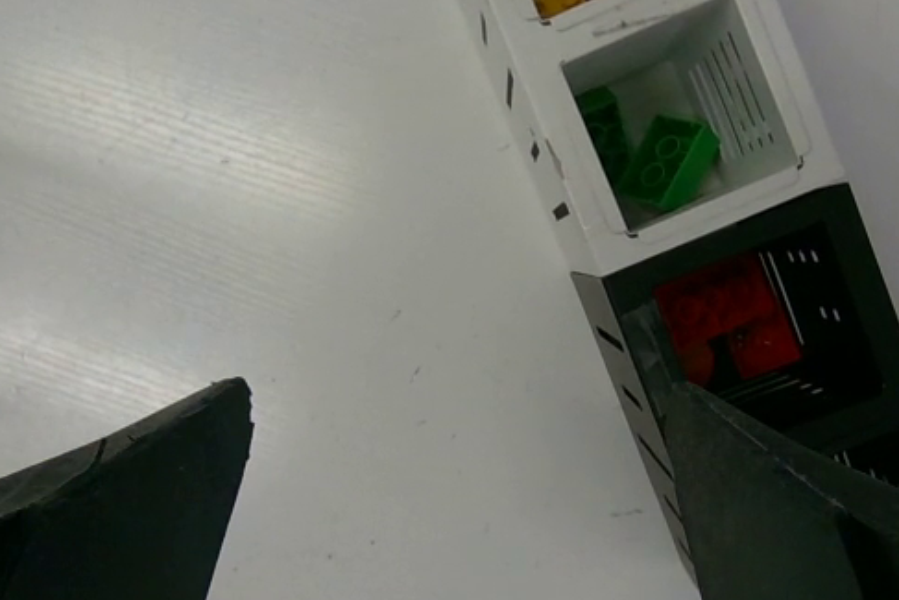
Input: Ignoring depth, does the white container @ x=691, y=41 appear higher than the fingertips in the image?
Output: Yes
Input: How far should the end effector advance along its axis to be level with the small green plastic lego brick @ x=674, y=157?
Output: Around 0.21 meters
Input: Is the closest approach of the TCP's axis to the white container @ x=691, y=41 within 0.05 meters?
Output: No
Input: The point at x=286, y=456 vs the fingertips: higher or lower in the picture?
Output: Lower
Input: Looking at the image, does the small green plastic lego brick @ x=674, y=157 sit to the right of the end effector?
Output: Yes
